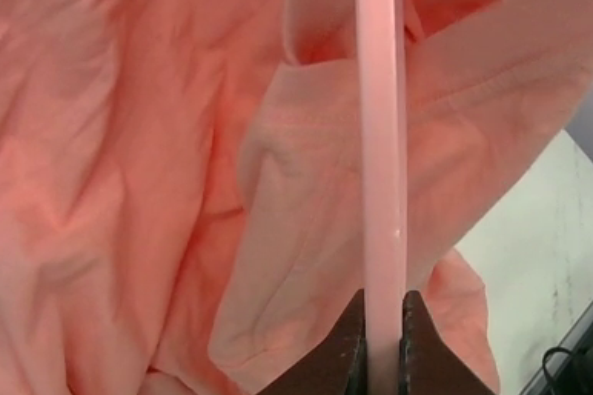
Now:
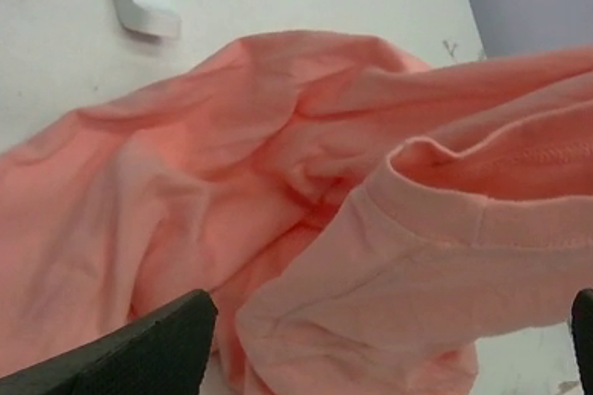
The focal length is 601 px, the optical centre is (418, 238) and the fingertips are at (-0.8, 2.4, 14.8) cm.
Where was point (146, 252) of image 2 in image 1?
[68, 370]
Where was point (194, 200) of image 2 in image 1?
[92, 279]
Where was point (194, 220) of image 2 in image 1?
[101, 296]
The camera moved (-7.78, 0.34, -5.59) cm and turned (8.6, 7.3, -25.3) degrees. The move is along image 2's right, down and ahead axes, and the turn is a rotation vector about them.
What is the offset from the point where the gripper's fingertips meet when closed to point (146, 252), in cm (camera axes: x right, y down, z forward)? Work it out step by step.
Same point in image 1: (68, 370)
Lens distortion: small
With the camera's turn undone = (68, 370) rotated by (-8.6, -7.3, 25.3) degrees = (-100, 279)
Parallax in x = -100 - 146 = -246 px
Pixels from centre = -100 - 418 = -518 px
Depth = (focal length × move right - pixels from centre × move ahead) / parallax = (601 × (-7.78) - (-518) × (-5.59)) / (-246) = (-4675.78 - 2895.62) / (-246) = -7571.4 / (-246) = 30.8 cm
Right of the camera = (x - centre x) × depth / focal length = (146 - 418) × 30.8 / 601 = -13.9 cm
Down from the camera = (y - centre y) × depth / focal length = (252 - 238) × 30.8 / 601 = 0.7 cm
Offset = (right, down, depth) - fingertips = (-13.9, 0.7, 30.8) - (-0.8, 2.4, 14.8) = (-13.1, -1.7, 16.0) cm
Is that point where the fingertips would close? no
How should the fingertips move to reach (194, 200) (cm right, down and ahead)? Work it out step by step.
Same point in image 1: (92, 279)
Lens distortion: small
With the camera's turn undone = (92, 279) rotated by (-8.6, -7.3, 25.3) degrees = (-19, 200)
Parallax in x = -19 - 194 = -213 px
Pixels from centre = -19 - 418 = -437 px
Depth = (focal length × move right - pixels from centre × move ahead) / parallax = (601 × (-7.78) - (-437) × (-5.59)) / (-213) = (-4675.78 - 2442.83) / (-213) = -7118.61 / (-213) = 33.4 cm
Right of the camera = (x - centre x) × depth / focal length = (194 - 418) × 33.4 / 601 = -12.4 cm
Down from the camera = (y - centre y) × depth / focal length = (200 - 238) × 33.4 / 601 = -2.1 cm
Offset = (right, down, depth) - fingertips = (-12.4, -2.1, 33.4) - (-0.8, 2.4, 14.8) = (-11.6, -4.5, 18.6) cm
Is that point where the fingertips would close? no
